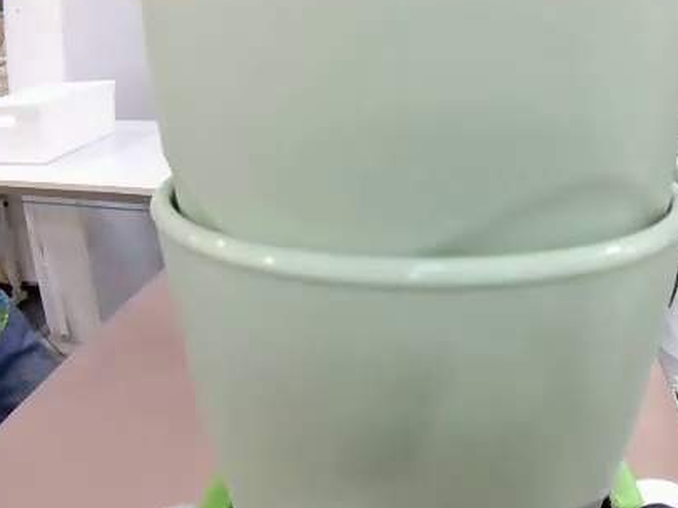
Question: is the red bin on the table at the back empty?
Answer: The bin on the back table is white, not red, and I can't see inside it from here.

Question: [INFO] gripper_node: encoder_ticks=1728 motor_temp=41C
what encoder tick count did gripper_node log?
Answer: It logged 1728 ticks.

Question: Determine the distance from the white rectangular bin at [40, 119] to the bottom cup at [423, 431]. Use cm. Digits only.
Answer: 143.8

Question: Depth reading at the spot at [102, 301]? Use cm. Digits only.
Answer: 210.7

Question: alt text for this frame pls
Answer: Close-up of stacked pale green cups over a pinkish table

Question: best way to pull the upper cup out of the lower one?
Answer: Steady the lower cup, lift the upper straight up.

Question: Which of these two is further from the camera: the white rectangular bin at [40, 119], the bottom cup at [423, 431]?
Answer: white rectangular bin

